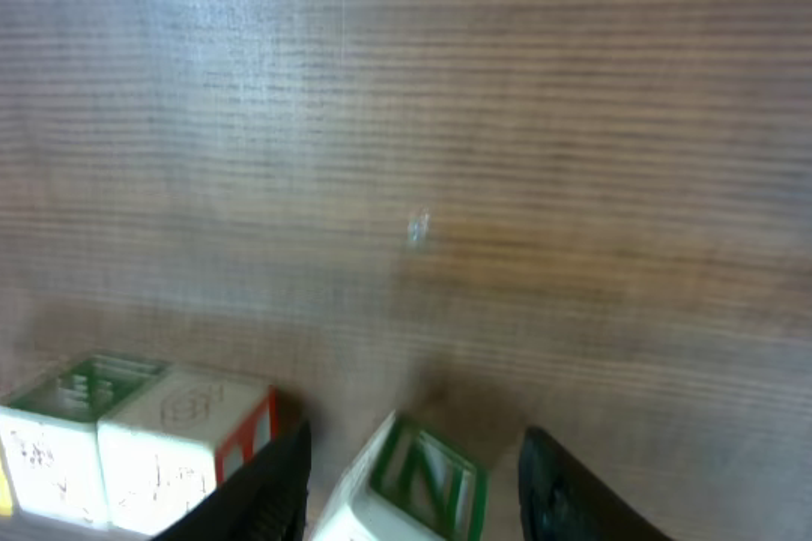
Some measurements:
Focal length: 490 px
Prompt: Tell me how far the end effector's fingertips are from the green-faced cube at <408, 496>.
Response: 0.011 metres.

